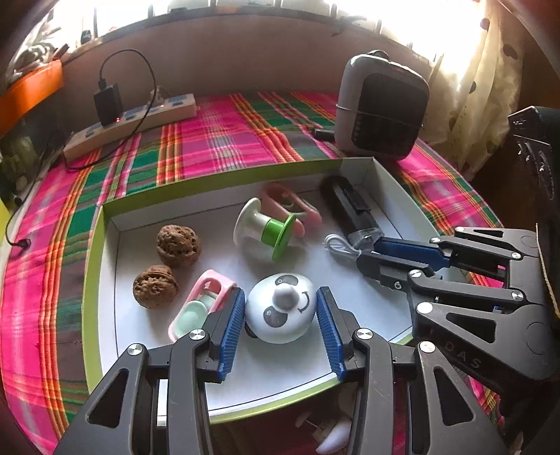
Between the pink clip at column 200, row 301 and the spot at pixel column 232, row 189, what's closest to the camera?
pink clip at column 200, row 301

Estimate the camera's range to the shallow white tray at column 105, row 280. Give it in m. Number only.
0.106

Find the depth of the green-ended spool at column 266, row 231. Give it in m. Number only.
0.131

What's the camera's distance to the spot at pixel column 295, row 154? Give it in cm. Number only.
23.5

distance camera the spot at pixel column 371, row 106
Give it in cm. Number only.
19.0

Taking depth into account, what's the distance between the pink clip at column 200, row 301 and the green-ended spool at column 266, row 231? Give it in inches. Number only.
2.3

